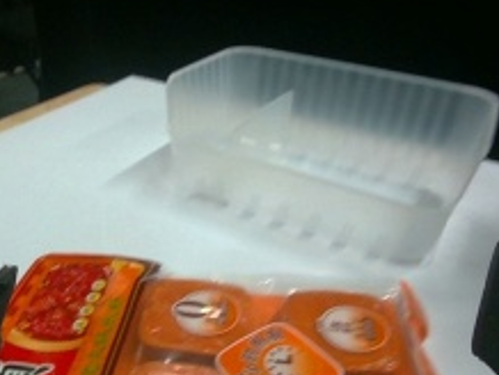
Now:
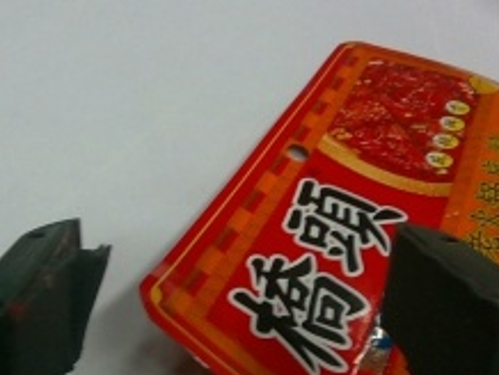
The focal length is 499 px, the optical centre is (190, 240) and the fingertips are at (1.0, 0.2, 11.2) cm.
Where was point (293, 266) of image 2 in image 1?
out of view
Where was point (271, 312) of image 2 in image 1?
out of view
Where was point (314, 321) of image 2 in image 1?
out of view
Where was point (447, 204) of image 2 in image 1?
[78, 351]
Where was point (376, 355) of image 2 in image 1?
out of view
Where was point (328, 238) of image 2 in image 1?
out of view
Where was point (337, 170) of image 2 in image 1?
[16, 350]
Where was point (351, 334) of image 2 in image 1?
out of view
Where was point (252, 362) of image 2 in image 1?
out of view
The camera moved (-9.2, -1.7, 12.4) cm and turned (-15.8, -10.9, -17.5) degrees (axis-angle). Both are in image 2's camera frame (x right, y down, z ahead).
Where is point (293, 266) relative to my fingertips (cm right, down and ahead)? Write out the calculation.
In image 1: out of view, so can't triangulate
Depth by eye ≈ 13.6 cm
Right of the camera = (x - centre x) · depth / focal length = (293 - 190) · 13.6 / 499 = 2.8 cm
Down from the camera = (y - centre y) · depth / focal length = (266 - 240) · 13.6 / 499 = 0.7 cm
Offset = (right, down, depth) - fingertips = (2.8, 0.7, 13.6) - (1.0, 0.2, 11.2) = (1.8, 0.5, 2.4) cm
Between the fingers? no
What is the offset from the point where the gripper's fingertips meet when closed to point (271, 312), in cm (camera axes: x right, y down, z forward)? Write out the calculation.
In image 1: out of view, so can't triangulate
Depth by eye ≈ 12.6 cm
Right of the camera = (x - centre x) · depth / focal length = (271 - 190) · 12.6 / 499 = 2.0 cm
Down from the camera = (y - centre y) · depth / focal length = (312 - 240) · 12.6 / 499 = 1.8 cm
Offset = (right, down, depth) - fingertips = (2.0, 1.8, 12.6) - (1.0, 0.2, 11.2) = (1.0, 1.6, 1.4) cm
Between the fingers? no
